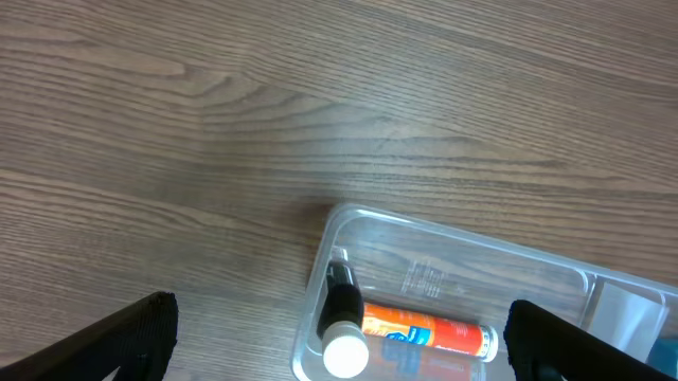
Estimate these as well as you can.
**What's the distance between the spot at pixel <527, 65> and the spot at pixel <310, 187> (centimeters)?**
About 24.0 cm

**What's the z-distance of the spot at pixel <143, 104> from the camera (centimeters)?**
About 29.6 cm

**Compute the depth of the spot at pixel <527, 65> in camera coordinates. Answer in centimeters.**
About 33.0 cm

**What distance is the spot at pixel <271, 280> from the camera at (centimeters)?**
About 32.7 cm

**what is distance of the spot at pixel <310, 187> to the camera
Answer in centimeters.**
About 32.1 cm

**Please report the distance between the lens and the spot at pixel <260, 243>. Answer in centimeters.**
About 32.2 cm

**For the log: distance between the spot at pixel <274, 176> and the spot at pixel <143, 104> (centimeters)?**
About 12.8 cm

